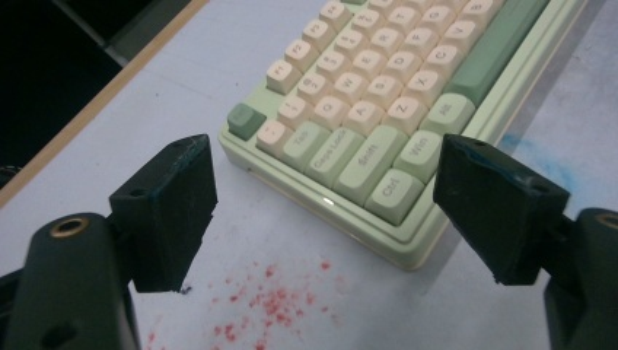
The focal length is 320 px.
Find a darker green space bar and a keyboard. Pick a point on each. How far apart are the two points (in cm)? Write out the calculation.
Darker green space bar: pixel (480, 70), depth: about 15.1 cm
Keyboard: pixel (400, 72), depth: about 16.8 cm
Offset across the image: about 3.4 cm
Depth offset = 16.8 - 15.1 = 1.7 cm
Distance = sqrt(offset across the image^2 + depth offset^2) = sqrt(3.4^2 + 1.7^2) = 3.8 cm
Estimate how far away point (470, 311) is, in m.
0.128
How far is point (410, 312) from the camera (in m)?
0.136
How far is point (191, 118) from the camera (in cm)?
27.9
